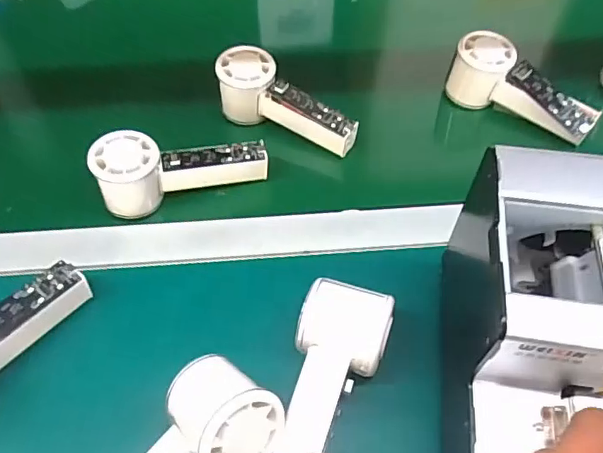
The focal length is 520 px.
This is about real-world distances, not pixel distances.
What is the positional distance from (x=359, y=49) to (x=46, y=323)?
710mm

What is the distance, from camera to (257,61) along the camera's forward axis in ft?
1.691

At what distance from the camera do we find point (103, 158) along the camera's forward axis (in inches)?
17.27

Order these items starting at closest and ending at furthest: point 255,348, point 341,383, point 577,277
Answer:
point 577,277 < point 341,383 < point 255,348

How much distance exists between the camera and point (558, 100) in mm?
505

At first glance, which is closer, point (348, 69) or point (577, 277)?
point (577, 277)

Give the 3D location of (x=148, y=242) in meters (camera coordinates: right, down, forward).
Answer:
(-0.132, 0.014, 0.452)

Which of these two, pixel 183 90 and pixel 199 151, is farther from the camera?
pixel 183 90

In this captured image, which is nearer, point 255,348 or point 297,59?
point 255,348

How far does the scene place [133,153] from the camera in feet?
1.460

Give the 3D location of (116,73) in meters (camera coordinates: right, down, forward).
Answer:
(-0.319, -0.263, 0.905)

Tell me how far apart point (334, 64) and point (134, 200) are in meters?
0.555

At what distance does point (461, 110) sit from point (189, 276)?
0.346 meters

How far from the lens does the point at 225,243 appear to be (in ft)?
1.462

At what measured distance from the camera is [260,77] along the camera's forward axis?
0.505 m

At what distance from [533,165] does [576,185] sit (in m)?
0.026

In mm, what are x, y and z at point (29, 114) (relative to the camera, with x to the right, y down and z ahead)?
(-475, -196, 915)

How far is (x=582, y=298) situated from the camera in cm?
29.6

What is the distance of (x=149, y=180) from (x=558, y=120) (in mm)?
387

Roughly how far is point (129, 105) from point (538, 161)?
79.4cm

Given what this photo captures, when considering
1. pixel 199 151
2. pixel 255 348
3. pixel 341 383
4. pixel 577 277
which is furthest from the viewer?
pixel 199 151

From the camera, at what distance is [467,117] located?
1.880 ft

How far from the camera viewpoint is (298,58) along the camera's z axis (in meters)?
0.894
